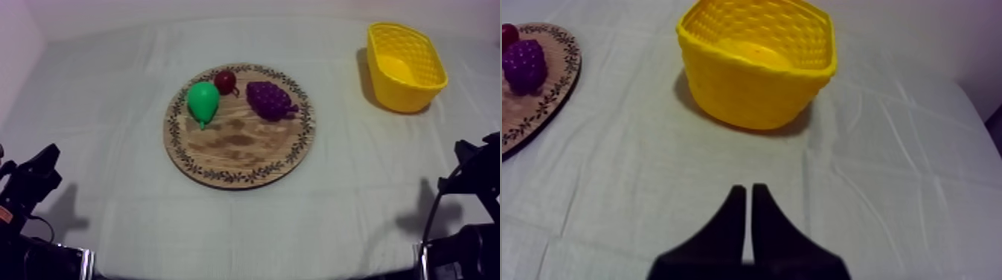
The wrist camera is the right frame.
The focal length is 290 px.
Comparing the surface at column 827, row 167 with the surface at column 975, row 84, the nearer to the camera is the surface at column 827, row 167.
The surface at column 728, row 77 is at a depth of two hundred seventy-four millimetres.
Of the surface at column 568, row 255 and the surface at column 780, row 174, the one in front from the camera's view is the surface at column 568, row 255.
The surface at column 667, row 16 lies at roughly four hundred sixty-seven millimetres from the camera.
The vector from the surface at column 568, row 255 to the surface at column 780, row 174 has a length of two hundred thirty-three millimetres.
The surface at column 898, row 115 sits four hundred sixty-three millimetres from the camera.
